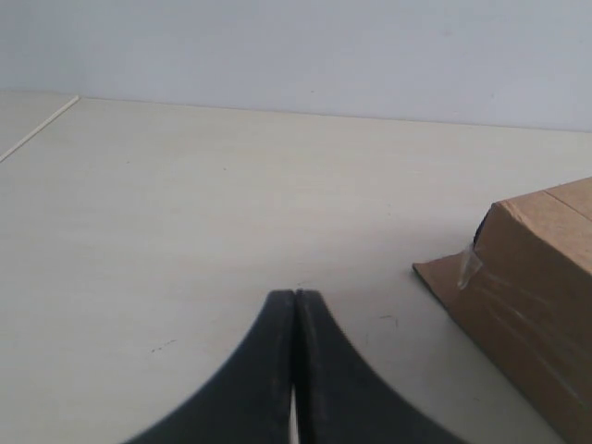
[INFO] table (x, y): x=185, y=231
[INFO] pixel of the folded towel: Folded towel not found.
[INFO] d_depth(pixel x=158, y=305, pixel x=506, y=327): 49 millimetres.
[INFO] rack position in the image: No rack in this image.
